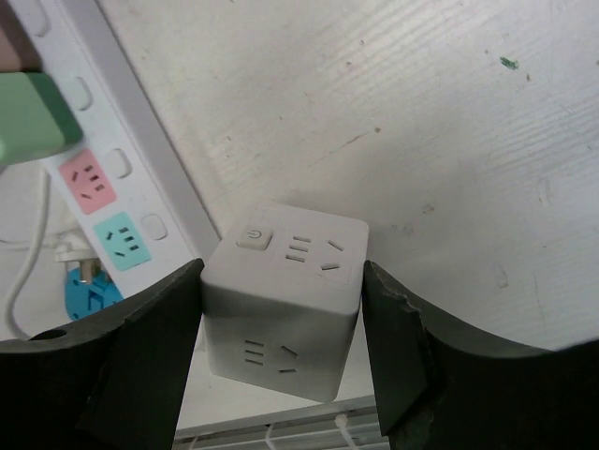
### In the photo, does the free pink socket lie right or left of the white cube adapter?
Left

### Picture-wise, does getting the blue plug to the free pink socket require moving it down or up?
Up

### Seen in the photo, is the blue plug positioned left or right of the white cube adapter?
Left

### From the free pink socket, which vertical direction in the image leads to the white cube adapter? Say up or down.
Down

### Tell me whether the white cube adapter has to head closer to the camera or farther from the camera to reach the free pink socket.
Farther

